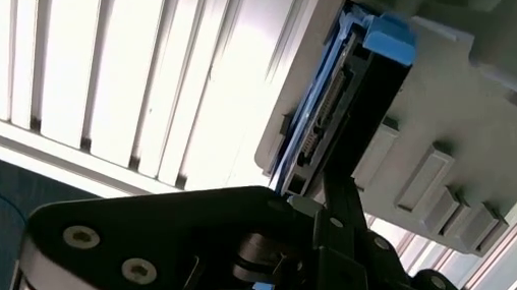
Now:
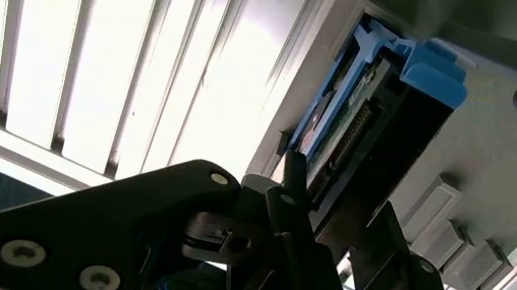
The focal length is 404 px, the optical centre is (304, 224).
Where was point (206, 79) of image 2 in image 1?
[212, 74]
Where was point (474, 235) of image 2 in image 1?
[470, 199]
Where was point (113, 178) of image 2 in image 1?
[137, 173]
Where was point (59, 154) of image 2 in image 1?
[88, 152]
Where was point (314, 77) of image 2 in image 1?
[309, 63]
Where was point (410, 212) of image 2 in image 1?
[409, 180]
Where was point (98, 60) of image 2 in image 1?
[116, 65]
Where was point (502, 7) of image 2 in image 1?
out of view
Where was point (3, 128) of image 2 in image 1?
[38, 133]
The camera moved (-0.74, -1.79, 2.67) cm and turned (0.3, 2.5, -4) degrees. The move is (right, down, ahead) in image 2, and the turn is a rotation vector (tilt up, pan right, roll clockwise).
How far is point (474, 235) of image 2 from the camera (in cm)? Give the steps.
In image 1: (470, 199)
Lens distortion: small
Corrected for the turn = (470, 199) rotated by (-0.3, -2.5, 4) degrees = (451, 212)
Disparity in x = 451 - 474 = -23 px
Pixels from centre = 451 - 304 = 147 px
Depth = (focal length * move right - pixels from centre * move ahead) / disparity = (404 * (-0.74) - 147 * 2.67) / (-23) = (-298.96 - 392.49) / (-23) = -691.45 / (-23) = 30.1 cm
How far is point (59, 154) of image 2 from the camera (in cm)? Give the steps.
In image 1: (88, 152)
Lens distortion: small
Corrected for the turn = (88, 152) rotated by (-0.3, -2.5, 4) degrees = (71, 137)
Disparity in y = 137 - 154 = -17 px
Pixels from centre = 137 - 224 = -87 px
Depth = (focal length * move down - pixels from centre * move ahead) / disparity = (404 * (-1.79) - (-87) * 2.67) / (-17) = (-723.16 - (-232.29)) / (-17) = -490.87 / (-17) = 28.9 cm
